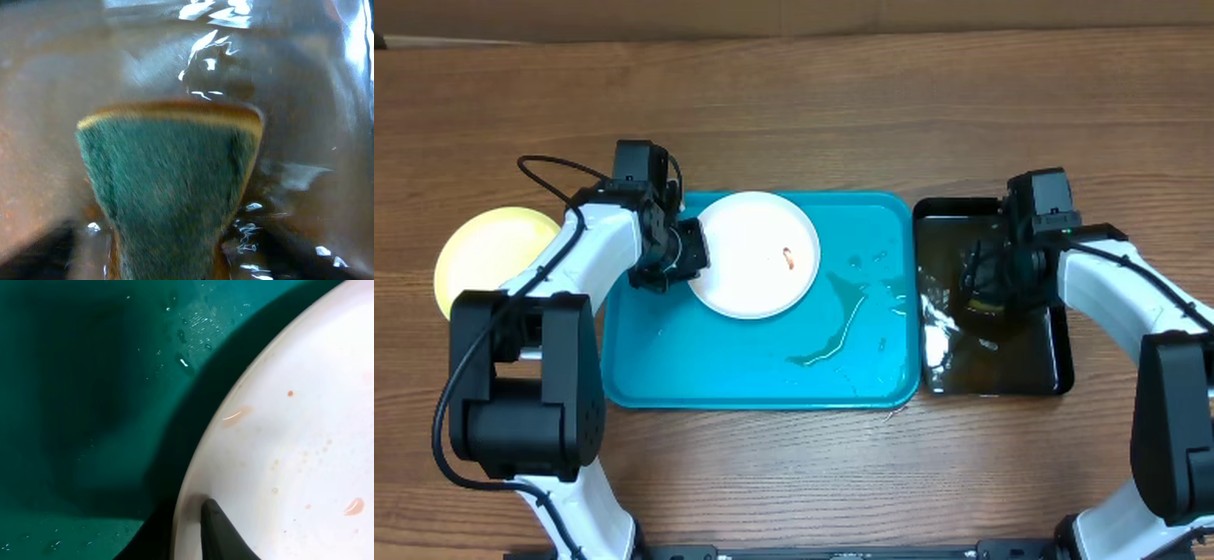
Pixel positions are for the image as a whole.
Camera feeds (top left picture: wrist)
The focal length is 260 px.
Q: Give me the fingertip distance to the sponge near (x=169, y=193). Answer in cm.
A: 1.4 centimetres
